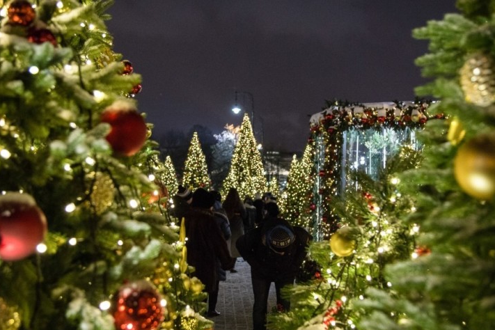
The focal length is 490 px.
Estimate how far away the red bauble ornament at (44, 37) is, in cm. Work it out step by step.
Edge pixels: (27, 35), (56, 38)
True span ≈ 12.2 cm
Span in the image = √((56 - 27)² + (38 - 35)²) = 29 px
Depth = focal length · true span / span in the image = 490 · 12.2 / 29 = 206.1 cm
